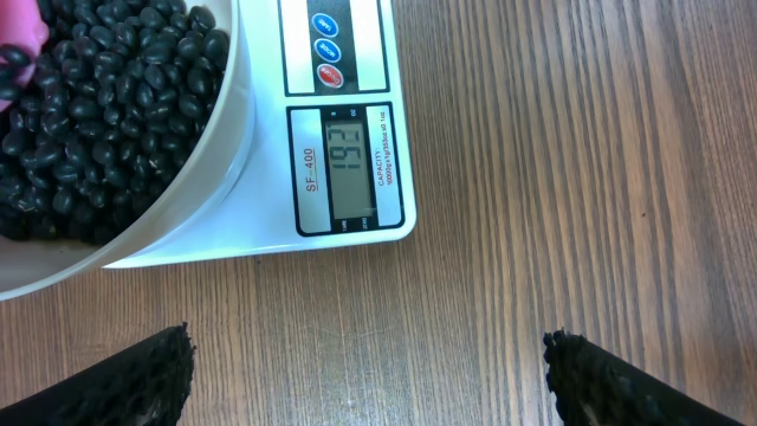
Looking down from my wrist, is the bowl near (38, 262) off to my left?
yes
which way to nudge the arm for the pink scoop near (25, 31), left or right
left
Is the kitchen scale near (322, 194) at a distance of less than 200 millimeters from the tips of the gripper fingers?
yes
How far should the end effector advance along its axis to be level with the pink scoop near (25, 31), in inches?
4.0 inches
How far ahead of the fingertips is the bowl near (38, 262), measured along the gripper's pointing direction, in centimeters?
5.6 centimeters
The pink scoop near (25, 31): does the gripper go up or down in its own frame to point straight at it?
up
